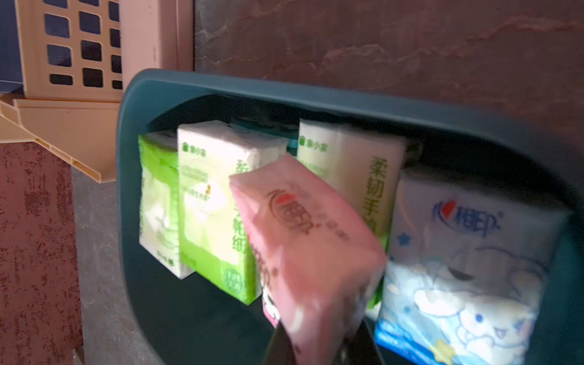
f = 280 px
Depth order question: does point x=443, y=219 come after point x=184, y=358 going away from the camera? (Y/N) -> N
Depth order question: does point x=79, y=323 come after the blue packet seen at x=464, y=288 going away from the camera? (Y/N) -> Y
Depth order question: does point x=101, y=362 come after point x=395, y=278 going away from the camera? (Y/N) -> Y
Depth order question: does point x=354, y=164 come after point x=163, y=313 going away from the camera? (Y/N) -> N
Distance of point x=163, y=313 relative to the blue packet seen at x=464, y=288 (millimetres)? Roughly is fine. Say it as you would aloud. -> One hundred ninety-one millimetres
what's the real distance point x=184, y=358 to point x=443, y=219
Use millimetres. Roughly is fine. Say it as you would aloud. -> One hundred seventy-two millimetres
